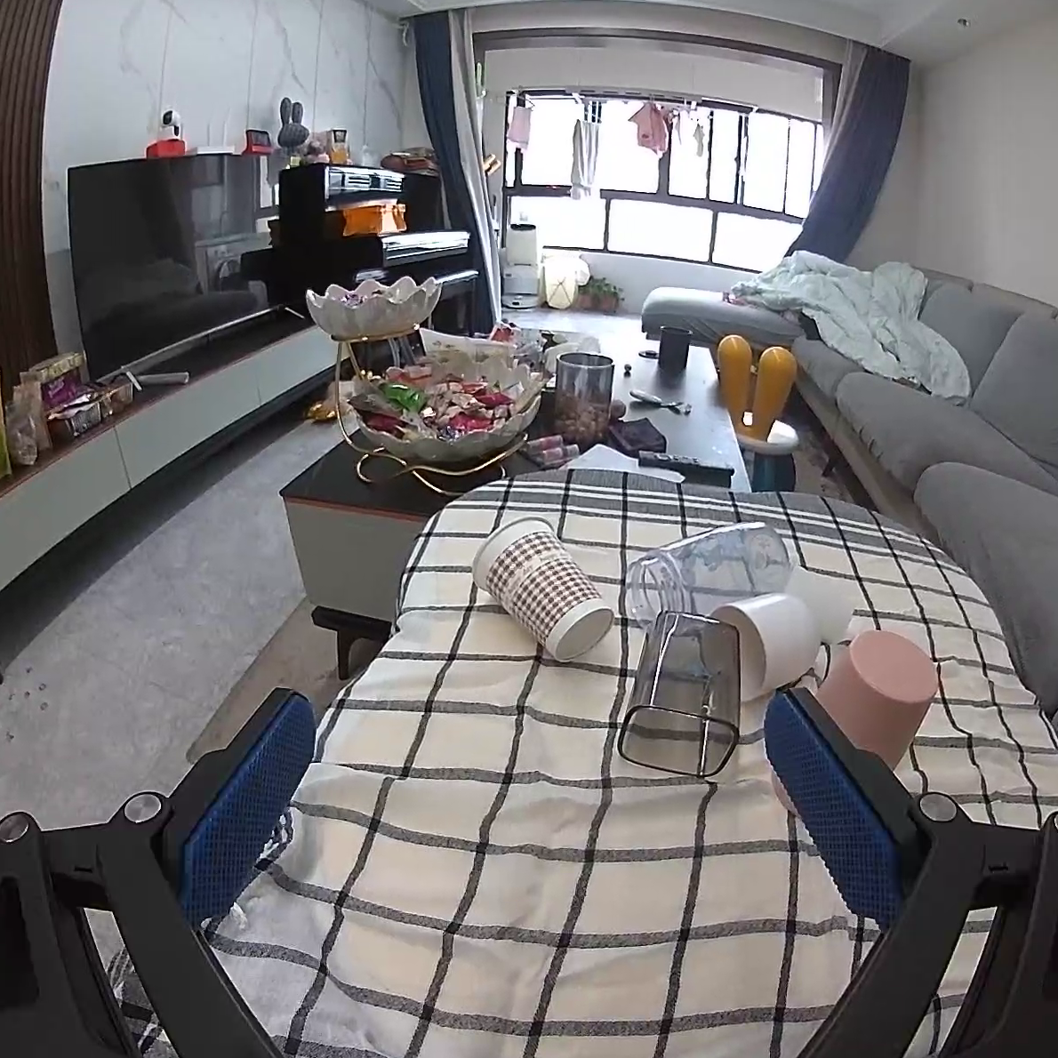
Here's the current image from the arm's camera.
Q1. Measuring sideways from the TV cabinet @ 100,460, which edge of the frame, left or right, could a ruler reach only in the longest distance? Format: JSON
A1. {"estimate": "right"}

Q2. From the camera's view, does putting your hand on the left side of the white cup @ 769,642 and pushing move the white cup @ 769,642 toward the houndstooth paper cup @ 541,589? Format: JSON
A2. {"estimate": "no"}

Q3. If you pull the white cup @ 769,642 toward the centre of the photo, on which side of it are you, left or right? Format: JSON
A3. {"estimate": "left"}

